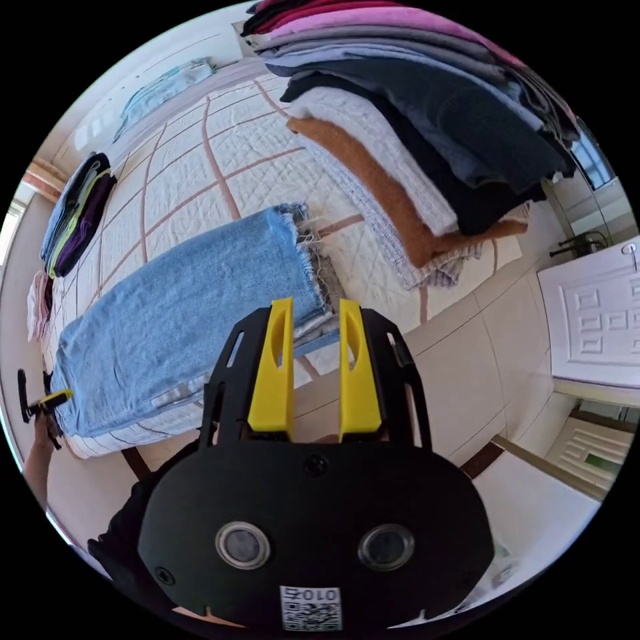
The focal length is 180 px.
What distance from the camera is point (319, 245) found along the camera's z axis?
0.767ft

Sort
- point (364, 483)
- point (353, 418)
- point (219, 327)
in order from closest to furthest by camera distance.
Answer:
point (364, 483)
point (353, 418)
point (219, 327)

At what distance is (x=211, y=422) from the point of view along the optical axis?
0.061 meters

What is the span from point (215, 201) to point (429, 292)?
376mm

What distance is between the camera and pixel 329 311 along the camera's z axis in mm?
223

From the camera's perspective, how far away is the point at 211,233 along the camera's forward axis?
0.763 feet

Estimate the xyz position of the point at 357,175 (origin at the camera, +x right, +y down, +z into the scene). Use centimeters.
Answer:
(4.5, -19.0, 18.6)

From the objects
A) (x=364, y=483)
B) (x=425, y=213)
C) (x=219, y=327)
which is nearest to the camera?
(x=364, y=483)

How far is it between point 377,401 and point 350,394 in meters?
0.011

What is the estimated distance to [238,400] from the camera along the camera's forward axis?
6.6 centimetres

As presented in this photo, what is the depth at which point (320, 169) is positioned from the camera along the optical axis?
24.7 cm

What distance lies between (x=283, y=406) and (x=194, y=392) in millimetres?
258

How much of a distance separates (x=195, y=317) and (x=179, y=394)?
12.9 centimetres

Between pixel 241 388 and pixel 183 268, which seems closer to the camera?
pixel 241 388

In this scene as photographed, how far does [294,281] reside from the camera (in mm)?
228

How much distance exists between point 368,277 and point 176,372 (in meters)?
0.317

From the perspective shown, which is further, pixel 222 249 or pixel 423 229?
pixel 222 249

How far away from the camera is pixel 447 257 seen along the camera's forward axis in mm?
185

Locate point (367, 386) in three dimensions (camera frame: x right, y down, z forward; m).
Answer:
(0.018, 0.024, 0.072)

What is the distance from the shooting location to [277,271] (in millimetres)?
229

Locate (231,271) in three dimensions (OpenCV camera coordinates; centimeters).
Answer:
(-12.4, -7.5, 22.9)

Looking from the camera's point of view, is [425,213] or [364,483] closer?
[364,483]
